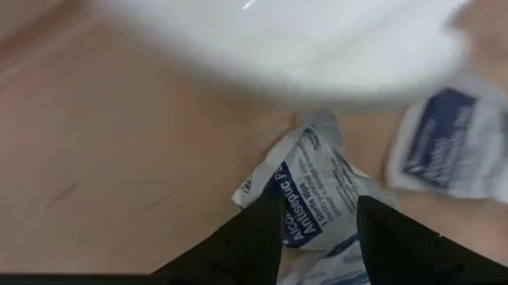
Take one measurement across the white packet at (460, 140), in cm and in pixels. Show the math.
Physical size ≈ 4.5 cm
Opposite edges: (451, 195), (471, 75)
Apparent size = √((471 - 451)² + (195 - 75)²) = 122 px
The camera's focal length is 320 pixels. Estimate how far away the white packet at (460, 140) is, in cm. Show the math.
Depth = focal length · physical size / apparent size = 320 · 4.5 / 122 = 11.8 cm
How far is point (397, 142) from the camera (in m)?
0.11
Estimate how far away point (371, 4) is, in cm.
10.5
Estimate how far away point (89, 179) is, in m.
0.10
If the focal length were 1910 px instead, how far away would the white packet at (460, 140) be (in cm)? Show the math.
Depth = focal length · physical size / apparent size = 1910 · 4.5 / 122 = 70.5 cm
